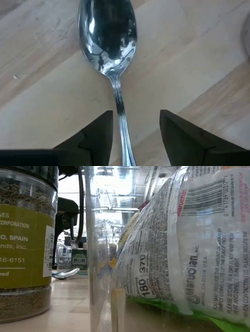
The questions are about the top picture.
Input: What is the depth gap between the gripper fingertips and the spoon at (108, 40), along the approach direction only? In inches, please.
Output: 0.6 in
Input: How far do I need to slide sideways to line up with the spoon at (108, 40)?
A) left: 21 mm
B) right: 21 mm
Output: A
